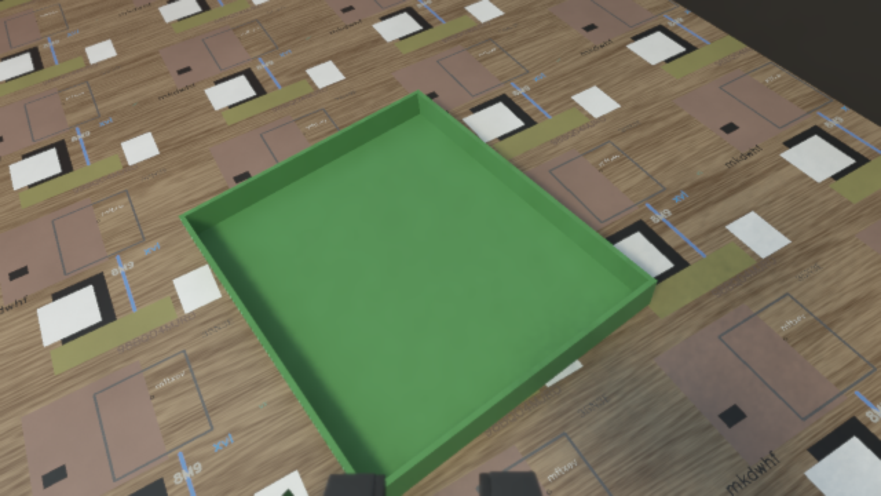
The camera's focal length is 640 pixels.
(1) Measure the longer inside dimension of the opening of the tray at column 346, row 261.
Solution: 21.6 cm.
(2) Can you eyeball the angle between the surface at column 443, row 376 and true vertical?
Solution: 90°.
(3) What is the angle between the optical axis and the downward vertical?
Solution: 39°.
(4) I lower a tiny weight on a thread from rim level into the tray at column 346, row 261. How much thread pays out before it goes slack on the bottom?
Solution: 1.9 cm.
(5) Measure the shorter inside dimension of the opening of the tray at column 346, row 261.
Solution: 18.1 cm.
